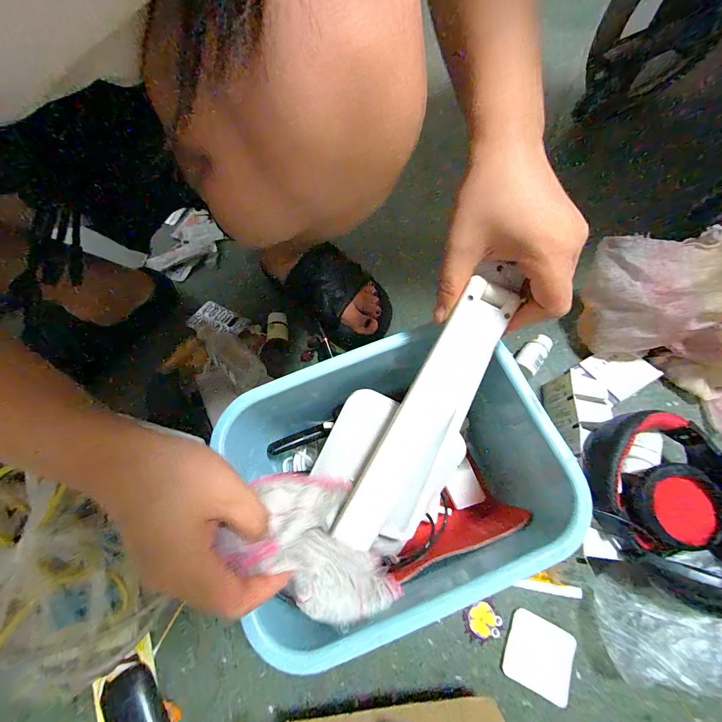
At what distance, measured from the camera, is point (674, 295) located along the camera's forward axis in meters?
0.38

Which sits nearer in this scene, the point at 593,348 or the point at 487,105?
the point at 487,105

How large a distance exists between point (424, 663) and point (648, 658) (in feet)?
0.69

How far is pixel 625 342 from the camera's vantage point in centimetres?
42.5

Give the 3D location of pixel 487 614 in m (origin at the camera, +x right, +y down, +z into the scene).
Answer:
(0.136, 0.272, 0.351)

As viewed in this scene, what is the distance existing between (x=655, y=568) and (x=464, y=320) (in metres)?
0.32

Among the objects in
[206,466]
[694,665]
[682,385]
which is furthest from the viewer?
[682,385]

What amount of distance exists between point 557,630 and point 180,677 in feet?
1.30

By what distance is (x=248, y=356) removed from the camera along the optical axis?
0.49 meters

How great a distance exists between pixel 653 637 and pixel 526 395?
29.1cm

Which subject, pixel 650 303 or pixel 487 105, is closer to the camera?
pixel 487 105

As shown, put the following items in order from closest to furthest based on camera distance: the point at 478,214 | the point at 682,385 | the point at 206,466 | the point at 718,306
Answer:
1. the point at 206,466
2. the point at 478,214
3. the point at 718,306
4. the point at 682,385

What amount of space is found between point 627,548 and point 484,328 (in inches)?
11.27

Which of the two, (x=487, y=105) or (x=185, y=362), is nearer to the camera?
(x=487, y=105)

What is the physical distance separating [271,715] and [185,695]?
9.3 cm

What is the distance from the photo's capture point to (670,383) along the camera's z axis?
444 mm

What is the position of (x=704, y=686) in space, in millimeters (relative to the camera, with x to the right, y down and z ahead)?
(315, 298, 301)

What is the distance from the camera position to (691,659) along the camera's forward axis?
1.022 feet

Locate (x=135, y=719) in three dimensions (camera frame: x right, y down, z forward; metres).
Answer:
(-0.219, 0.348, 0.318)

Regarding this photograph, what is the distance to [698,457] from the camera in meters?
0.37

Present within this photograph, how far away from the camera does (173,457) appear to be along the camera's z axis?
18.6 centimetres

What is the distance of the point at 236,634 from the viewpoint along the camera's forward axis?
0.36 metres

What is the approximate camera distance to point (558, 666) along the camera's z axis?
1.086ft
